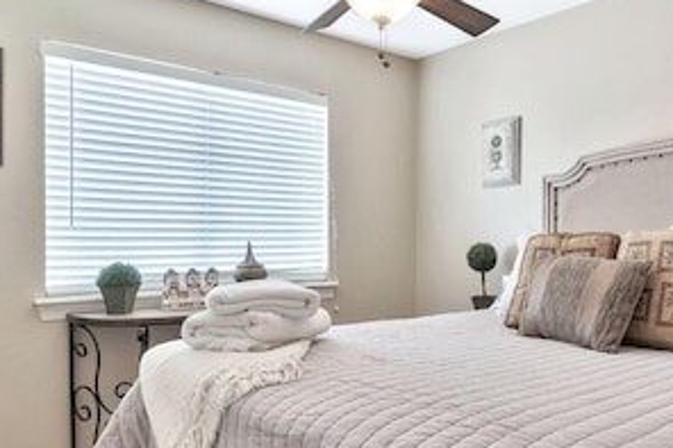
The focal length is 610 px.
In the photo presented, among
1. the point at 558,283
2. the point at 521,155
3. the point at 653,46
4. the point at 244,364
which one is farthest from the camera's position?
the point at 521,155

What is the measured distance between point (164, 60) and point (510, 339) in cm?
243

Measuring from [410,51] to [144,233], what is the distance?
213 cm

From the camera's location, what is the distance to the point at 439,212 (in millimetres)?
4217

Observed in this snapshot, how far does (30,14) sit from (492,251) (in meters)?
2.59

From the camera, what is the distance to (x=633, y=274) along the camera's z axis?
6.40 ft

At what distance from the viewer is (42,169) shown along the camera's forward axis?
3.19m

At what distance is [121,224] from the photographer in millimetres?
3400

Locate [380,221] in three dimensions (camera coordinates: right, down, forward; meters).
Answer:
(0.34, -0.01, 4.31)

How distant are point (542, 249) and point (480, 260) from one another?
1048 millimetres

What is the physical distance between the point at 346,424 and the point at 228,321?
0.74 m

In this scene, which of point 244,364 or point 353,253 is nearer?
point 244,364

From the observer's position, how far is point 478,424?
1.07m

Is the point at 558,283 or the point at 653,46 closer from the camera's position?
the point at 558,283

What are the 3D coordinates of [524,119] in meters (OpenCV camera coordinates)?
(1.17, -0.64, 3.64)

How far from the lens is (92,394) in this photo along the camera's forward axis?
3.27 m

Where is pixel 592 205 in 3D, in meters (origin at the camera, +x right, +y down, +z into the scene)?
(1.34, -0.09, 3.02)

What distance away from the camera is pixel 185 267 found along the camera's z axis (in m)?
3.57

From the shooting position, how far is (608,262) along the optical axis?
6.67 ft

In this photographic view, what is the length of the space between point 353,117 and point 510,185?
3.84 ft

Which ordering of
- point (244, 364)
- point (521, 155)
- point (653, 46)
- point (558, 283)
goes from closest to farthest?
point (244, 364) → point (558, 283) → point (653, 46) → point (521, 155)

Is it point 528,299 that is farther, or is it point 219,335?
point 528,299

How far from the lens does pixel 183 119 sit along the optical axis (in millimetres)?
3592
